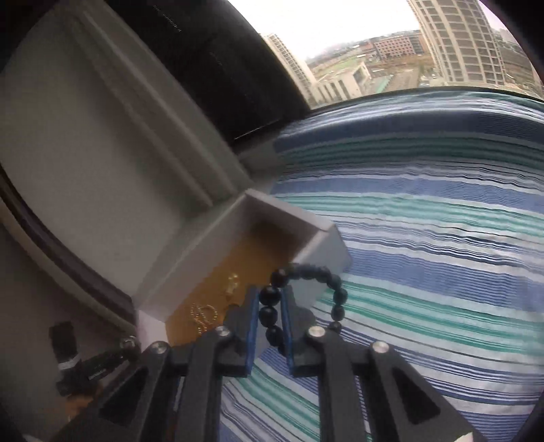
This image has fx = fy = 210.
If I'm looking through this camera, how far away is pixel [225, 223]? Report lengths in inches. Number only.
20.8
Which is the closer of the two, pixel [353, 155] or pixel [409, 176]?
pixel [409, 176]
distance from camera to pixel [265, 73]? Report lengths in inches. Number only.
22.4
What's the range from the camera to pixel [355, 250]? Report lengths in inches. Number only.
13.9
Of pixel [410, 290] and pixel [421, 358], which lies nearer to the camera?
pixel [421, 358]
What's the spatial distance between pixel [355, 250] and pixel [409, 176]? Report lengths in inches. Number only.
8.7
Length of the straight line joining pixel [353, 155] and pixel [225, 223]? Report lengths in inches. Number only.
15.5
